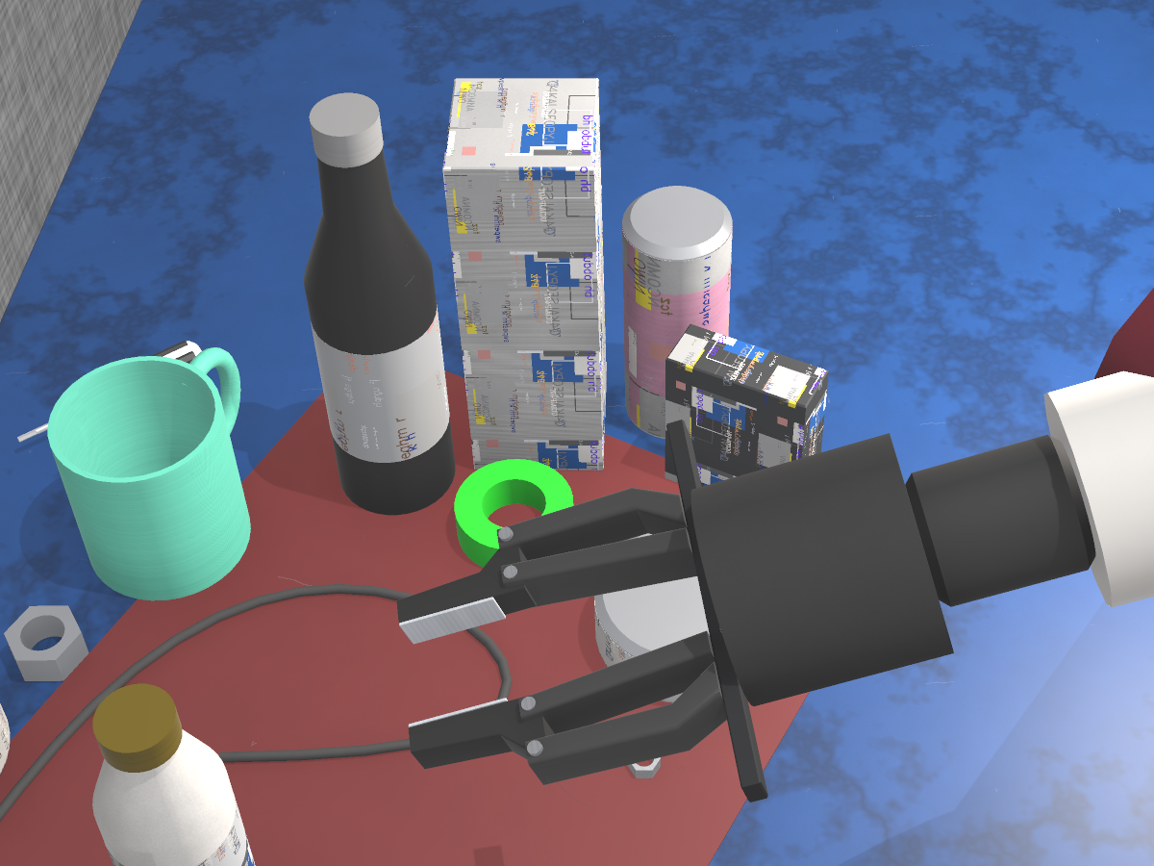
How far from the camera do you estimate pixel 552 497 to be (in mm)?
951

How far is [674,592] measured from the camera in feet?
2.917

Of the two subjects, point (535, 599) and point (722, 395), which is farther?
point (722, 395)

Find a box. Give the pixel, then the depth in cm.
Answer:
(741, 405), 91.5 cm

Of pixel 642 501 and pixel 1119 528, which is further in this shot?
pixel 642 501

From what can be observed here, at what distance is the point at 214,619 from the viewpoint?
36.43 inches

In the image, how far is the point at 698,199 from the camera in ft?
3.040

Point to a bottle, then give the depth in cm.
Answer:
(162, 787), 70.3 cm

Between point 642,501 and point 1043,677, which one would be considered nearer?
point 642,501

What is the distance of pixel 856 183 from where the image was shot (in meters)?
1.137

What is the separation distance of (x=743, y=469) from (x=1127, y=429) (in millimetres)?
409

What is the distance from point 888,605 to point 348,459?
1.474ft

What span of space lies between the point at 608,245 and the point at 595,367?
191 mm

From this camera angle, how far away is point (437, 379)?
92.6cm

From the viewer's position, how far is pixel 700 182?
114.2cm

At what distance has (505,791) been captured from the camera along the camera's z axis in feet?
2.821

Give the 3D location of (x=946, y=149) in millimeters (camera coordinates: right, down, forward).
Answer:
(223, -171, 1155)

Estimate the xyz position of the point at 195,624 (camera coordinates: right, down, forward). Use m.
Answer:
(-0.184, 0.092, 0.922)

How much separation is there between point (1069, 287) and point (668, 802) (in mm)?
404
